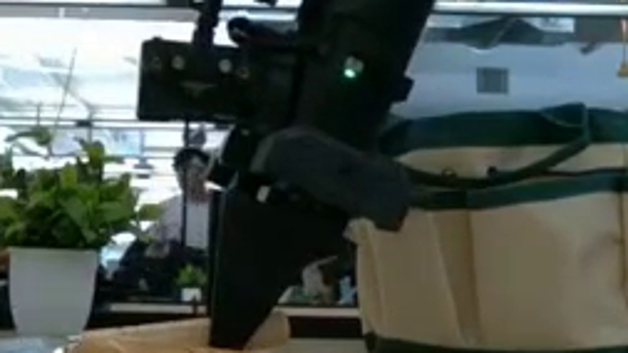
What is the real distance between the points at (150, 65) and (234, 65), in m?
0.034
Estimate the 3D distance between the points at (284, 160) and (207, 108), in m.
0.076
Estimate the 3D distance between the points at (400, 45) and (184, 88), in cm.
9.8
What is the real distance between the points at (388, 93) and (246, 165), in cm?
10.3
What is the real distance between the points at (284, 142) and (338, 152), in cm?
2.0
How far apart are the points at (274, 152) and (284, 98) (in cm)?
7.1
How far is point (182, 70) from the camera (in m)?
0.321
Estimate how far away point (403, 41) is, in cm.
35.9
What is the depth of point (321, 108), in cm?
34.6
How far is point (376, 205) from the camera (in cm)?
28.4
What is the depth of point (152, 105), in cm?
33.8
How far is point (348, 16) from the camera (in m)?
0.349
